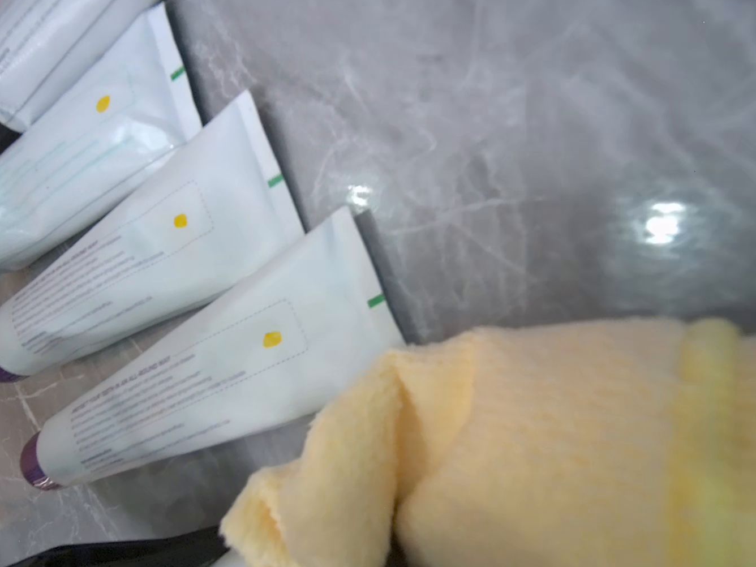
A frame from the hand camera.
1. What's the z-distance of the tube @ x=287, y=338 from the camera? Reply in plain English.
Roughly 0.114 meters from the viewpoint.
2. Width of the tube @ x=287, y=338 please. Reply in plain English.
The tube @ x=287, y=338: about 0.040 meters.
